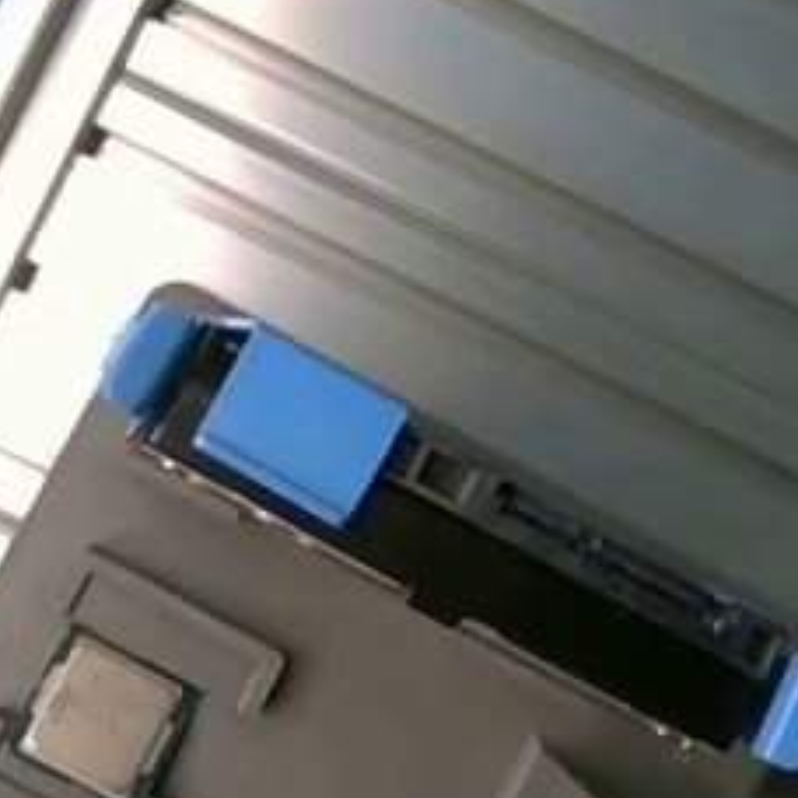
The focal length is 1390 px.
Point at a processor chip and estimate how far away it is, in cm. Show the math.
Pixel: (103, 729)
Edges: (40, 690), (166, 753)
Span in pixels = √((166 − 40)² + (753 − 690)²) = 141 px
True span ≈ 3.5 cm
Depth = focal length × true span / span in pixels = 1390 × 3.5 / 141 = 34.5 cm
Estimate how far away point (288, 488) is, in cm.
20.3
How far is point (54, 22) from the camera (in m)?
0.367
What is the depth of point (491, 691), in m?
0.356
